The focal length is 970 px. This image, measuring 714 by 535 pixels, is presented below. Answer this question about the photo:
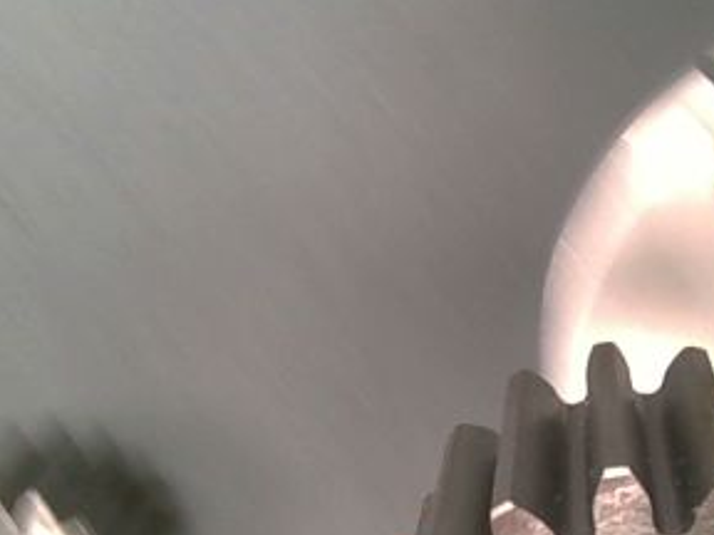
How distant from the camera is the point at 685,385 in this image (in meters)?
0.079

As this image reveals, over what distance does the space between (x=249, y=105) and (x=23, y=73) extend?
0.138 feet

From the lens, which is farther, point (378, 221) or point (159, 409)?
point (159, 409)

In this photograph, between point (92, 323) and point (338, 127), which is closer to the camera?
point (338, 127)

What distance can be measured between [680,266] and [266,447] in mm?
98

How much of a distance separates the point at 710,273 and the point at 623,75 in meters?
0.042

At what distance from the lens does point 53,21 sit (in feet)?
0.635

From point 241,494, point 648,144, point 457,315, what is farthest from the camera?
point 241,494

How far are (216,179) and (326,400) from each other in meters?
0.051

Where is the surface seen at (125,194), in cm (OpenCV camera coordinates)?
(-4.4, -1.4, 20.2)

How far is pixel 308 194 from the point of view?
19.6cm

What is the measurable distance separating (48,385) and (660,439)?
169mm

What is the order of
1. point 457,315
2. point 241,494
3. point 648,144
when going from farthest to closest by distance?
point 241,494
point 457,315
point 648,144

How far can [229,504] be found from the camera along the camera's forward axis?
0.731 feet

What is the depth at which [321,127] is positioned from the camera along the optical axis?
0.629 feet

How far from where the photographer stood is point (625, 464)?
0.220ft

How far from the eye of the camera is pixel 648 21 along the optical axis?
176 millimetres

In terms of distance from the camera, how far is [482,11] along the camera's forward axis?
0.181m

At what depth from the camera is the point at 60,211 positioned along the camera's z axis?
206mm

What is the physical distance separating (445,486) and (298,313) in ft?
0.414

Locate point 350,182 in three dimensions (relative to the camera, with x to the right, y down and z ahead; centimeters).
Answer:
(-0.1, -1.6, 19.4)

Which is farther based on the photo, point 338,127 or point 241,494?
point 241,494

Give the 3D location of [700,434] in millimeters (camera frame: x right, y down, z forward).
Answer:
(27, 13, 72)
